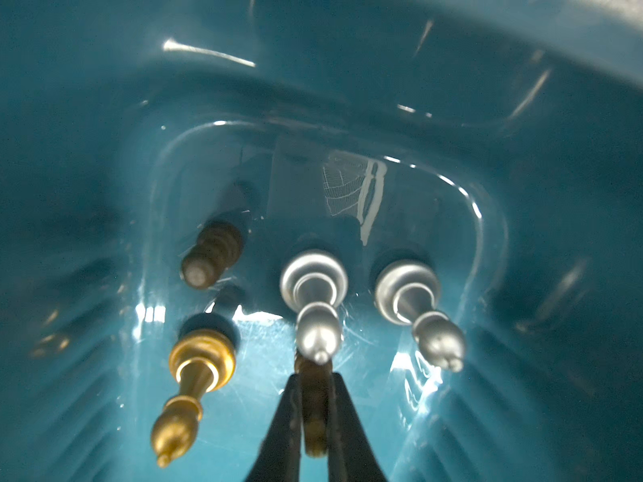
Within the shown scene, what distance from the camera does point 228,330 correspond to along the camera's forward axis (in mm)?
107

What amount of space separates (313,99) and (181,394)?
100mm

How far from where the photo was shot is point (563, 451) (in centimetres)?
8.3

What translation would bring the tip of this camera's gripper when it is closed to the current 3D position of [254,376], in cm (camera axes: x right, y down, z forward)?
(-2.8, 0.5, 1.8)

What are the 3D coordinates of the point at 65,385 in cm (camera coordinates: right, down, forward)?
(-7.9, 4.2, 8.2)

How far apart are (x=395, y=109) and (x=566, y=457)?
111mm

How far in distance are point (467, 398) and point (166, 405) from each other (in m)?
0.117

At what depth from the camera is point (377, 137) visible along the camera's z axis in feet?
0.292

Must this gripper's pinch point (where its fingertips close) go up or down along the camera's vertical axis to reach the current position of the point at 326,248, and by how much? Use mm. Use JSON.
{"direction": "up", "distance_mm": 46}

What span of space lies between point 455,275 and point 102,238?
124 mm

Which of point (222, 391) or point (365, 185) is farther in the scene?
point (222, 391)

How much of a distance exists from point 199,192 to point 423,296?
0.084 metres

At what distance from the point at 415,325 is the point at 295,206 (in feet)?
0.177

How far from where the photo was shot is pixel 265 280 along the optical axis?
0.335ft

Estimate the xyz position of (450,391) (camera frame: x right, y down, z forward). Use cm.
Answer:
(5.8, 6.3, 12.3)

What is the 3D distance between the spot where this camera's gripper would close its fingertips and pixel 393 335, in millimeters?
38

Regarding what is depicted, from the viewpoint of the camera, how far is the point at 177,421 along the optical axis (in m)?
0.080

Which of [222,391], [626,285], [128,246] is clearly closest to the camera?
[626,285]

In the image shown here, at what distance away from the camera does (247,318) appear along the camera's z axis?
106 mm

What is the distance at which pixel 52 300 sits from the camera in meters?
0.071

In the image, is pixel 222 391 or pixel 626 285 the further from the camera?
pixel 222 391

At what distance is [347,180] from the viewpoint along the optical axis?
0.093m

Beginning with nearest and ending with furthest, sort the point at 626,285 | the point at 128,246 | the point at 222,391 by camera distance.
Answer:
the point at 626,285
the point at 128,246
the point at 222,391

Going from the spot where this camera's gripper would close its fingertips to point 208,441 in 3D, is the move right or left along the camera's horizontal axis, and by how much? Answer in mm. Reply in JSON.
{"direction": "left", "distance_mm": 50}

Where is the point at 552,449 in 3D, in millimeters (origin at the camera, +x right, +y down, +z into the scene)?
(72, 60, 86)

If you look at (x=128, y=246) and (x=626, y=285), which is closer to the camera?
(x=626, y=285)

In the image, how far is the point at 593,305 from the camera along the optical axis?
0.080 metres
